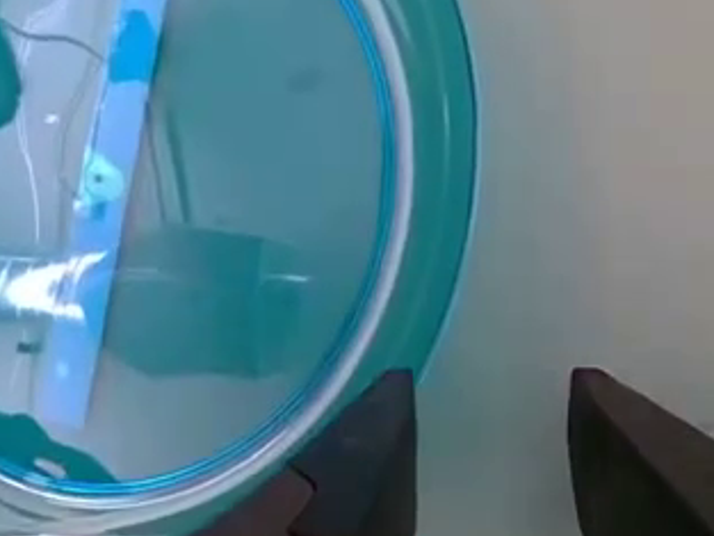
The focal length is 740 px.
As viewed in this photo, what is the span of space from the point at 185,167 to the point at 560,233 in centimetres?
7.5

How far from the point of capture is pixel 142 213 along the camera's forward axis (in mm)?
155

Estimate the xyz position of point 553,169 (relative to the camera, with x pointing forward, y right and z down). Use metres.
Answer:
(0.131, 0.036, -0.018)

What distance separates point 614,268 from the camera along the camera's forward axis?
0.126 meters

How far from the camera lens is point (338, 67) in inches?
5.63

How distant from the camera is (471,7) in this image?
0.139 m

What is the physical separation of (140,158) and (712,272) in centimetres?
11.1

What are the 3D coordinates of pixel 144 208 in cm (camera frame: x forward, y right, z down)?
(15.4, -4.2, -1.2)

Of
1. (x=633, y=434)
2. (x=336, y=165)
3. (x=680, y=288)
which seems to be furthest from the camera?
(x=336, y=165)

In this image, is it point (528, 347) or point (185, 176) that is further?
point (185, 176)

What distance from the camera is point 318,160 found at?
0.471ft

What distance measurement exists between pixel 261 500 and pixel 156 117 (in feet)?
0.348

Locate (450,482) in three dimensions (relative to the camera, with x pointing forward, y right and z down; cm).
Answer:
(13.4, 1.7, 3.9)

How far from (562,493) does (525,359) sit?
24 millimetres

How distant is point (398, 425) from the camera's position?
3.18 inches

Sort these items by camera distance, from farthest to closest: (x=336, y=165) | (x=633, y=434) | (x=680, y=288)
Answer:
(x=336, y=165) → (x=680, y=288) → (x=633, y=434)

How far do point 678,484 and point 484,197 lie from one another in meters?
0.075

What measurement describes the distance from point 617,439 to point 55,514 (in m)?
0.120

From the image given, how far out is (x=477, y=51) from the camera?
138mm

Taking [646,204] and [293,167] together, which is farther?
[293,167]

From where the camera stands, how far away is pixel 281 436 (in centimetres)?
14.3

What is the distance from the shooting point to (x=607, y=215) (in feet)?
0.417
